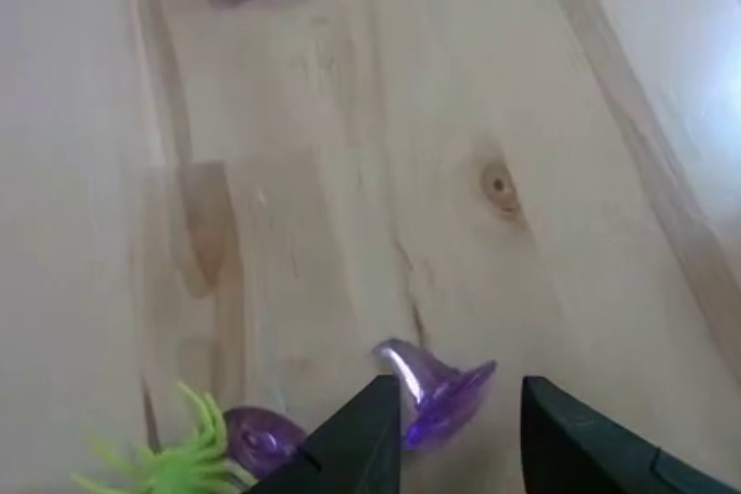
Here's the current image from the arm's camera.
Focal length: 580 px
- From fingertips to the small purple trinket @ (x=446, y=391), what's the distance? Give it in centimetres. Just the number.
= 0.9
